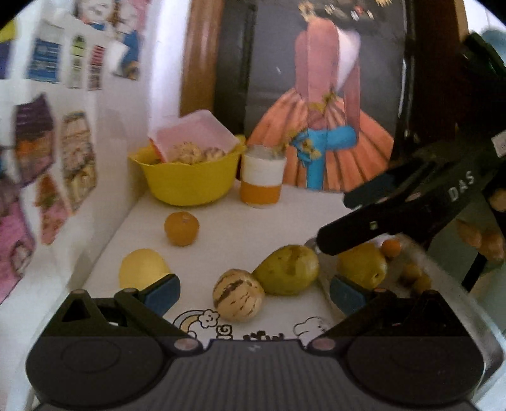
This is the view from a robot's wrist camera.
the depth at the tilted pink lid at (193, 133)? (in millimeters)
Close to 384 millimeters.

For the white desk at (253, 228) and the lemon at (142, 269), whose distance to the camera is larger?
The white desk, I'd say.

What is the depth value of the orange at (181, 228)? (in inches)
It's 11.5 inches away.

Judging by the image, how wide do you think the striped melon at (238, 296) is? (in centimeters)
4.6 centimeters

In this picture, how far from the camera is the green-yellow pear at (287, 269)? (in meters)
0.221 meters from the camera.

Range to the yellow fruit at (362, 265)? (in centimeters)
23.6 centimeters, roughly.

